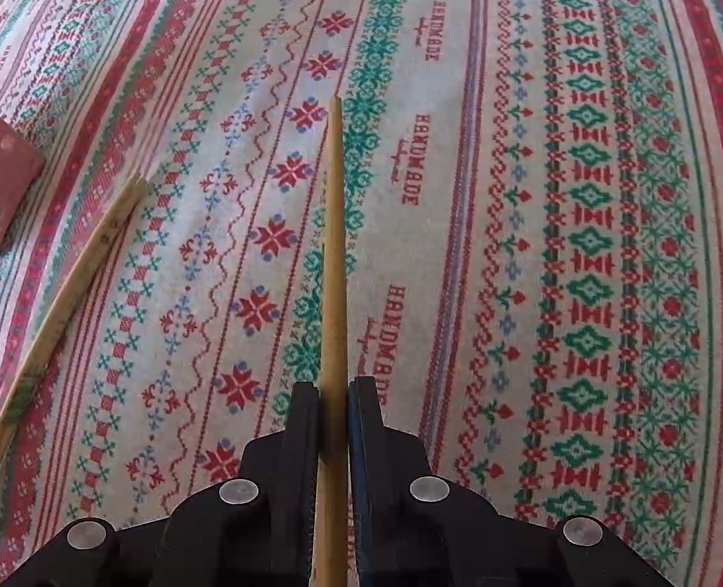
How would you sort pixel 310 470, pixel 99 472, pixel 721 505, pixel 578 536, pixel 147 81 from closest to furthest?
pixel 578 536
pixel 310 470
pixel 721 505
pixel 99 472
pixel 147 81

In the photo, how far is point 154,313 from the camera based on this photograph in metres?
0.19

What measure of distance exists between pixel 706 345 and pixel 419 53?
0.17 metres

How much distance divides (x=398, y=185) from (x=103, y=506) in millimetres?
174

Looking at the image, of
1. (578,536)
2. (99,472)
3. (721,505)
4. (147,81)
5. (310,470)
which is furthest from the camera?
(147,81)

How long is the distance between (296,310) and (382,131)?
79 mm

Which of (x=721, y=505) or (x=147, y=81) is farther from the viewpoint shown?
(x=147, y=81)

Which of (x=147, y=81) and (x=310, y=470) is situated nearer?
(x=310, y=470)

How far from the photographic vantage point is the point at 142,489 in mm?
165

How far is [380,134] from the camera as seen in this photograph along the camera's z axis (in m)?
0.19

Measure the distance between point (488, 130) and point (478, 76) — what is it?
2.8cm

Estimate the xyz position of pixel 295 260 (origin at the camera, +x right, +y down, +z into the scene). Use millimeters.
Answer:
(-24, -12, 181)

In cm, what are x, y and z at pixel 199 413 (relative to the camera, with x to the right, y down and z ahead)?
(-5.9, 4.5, 17.1)

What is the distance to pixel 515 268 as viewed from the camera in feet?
0.54

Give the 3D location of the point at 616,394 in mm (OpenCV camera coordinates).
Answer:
(84, 34, 145)

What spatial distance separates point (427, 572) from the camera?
0.225 ft

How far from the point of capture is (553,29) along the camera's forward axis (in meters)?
0.19

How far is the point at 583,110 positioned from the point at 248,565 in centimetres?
19.2

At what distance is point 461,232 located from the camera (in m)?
0.17

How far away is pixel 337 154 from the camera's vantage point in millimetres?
171

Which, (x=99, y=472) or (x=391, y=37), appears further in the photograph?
(x=391, y=37)

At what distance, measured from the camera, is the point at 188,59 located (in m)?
0.22

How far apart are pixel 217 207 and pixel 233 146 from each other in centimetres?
2.9
